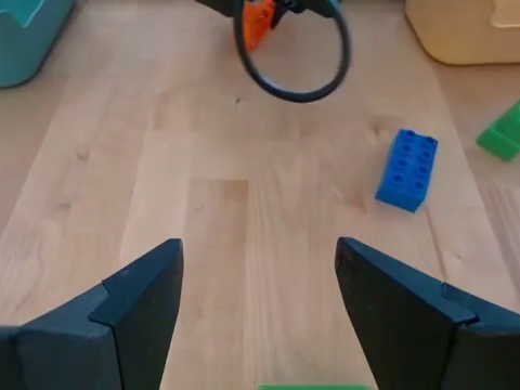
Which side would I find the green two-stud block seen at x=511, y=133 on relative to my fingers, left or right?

right

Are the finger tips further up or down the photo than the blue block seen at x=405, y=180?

down

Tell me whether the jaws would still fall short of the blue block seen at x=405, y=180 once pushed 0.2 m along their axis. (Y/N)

N

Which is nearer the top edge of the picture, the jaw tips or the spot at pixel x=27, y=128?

the spot at pixel x=27, y=128

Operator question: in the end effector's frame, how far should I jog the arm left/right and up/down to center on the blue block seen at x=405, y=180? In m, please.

0.124 m to the right / 0.022 m down

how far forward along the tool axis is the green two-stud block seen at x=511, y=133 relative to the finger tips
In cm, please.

18.6 cm

